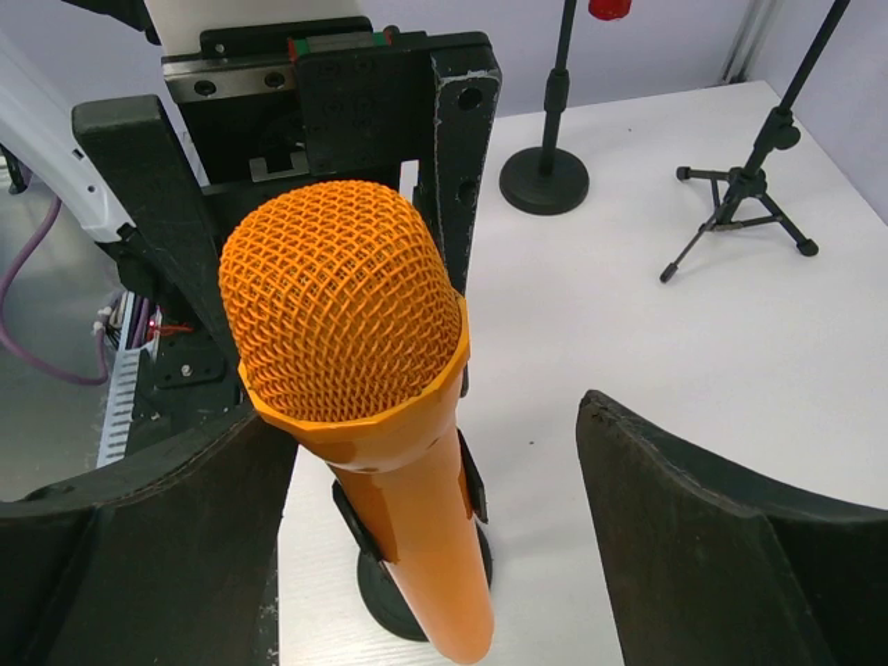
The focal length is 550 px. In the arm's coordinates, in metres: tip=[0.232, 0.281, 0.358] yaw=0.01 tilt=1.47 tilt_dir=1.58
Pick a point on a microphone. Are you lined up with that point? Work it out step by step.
Microphone: at (347, 312)
Where the gripper would land if lowered vertically: (436, 397)
Gap right in the image ≈ -0.013 m
Gap up in the image ≈ -0.013 m, after correcting for the viewing angle (in raw pixels, the point is above the landing spot)
Image right, in the arm's axes = (cos(yaw), sin(yaw)) = (cos(0.01), sin(0.01)) = (1.000, 0.010)
Image up, in the arm's axes = (-sin(yaw), cos(yaw)) = (-0.010, 1.000)
Move = gap right × image right + gap up × image up = -0.013 × (1.000, 0.010) + (-0.013) × (-0.010, 1.000) = (-0.013, -0.013) m
New position = tip + move = (0.232, 0.281) + (-0.013, -0.013) = (0.219, 0.268) m
Distance to move = √((-0.013)² + (-0.013)²) = 0.018 m
Lined up (within 0.02 m)? 0.018 < 0.02, so yes
